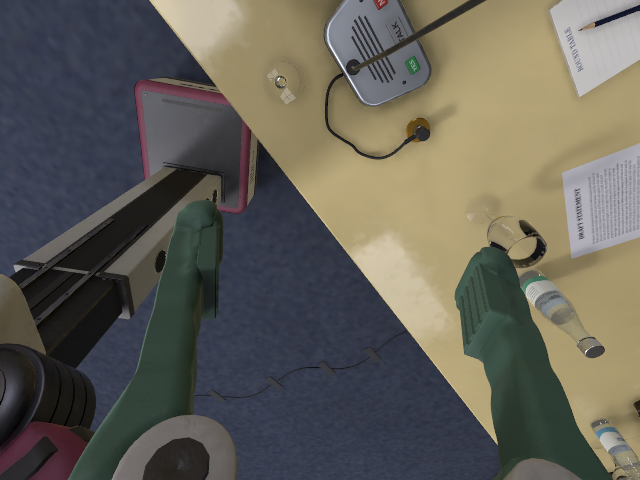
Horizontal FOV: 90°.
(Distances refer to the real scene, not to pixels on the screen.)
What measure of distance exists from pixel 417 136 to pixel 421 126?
2.4 centimetres

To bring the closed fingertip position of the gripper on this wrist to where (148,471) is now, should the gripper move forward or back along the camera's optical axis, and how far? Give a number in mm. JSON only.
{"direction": "back", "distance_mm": 88}

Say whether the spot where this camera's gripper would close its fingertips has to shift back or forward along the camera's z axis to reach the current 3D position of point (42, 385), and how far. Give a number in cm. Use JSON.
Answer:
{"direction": "forward", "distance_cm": 10.4}

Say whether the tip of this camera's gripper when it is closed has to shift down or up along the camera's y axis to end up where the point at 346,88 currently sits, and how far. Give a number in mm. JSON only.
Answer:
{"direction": "up", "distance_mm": 260}

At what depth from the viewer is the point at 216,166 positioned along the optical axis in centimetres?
114.1

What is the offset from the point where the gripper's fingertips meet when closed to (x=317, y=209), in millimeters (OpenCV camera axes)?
(-16, -67, 510)

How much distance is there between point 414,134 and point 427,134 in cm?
2.6

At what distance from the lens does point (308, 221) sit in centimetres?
150.9

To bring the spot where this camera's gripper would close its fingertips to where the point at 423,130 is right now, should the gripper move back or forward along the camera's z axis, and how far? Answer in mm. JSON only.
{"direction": "forward", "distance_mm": 385}

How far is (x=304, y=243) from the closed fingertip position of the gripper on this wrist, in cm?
143.7

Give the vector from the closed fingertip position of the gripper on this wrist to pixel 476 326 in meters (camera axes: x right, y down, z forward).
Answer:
(0.041, 0.023, -0.031)

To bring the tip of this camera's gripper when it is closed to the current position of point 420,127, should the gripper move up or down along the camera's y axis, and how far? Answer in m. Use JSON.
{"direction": "up", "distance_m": 0.193}

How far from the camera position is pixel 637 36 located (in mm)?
480

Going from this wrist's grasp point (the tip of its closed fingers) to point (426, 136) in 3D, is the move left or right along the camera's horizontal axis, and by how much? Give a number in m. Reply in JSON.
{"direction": "right", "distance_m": 0.165}

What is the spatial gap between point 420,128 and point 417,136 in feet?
0.047

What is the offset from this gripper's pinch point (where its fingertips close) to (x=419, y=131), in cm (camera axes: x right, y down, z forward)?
(15.3, -18.4, 38.7)

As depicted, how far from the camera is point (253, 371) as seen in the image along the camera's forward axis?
2.062 metres

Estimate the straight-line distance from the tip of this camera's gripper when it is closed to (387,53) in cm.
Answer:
27.7

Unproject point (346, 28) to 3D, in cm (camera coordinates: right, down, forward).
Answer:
(3.9, -31.0, 46.5)

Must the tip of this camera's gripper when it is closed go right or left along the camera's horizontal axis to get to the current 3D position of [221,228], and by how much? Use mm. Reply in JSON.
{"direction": "left", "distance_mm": 49}
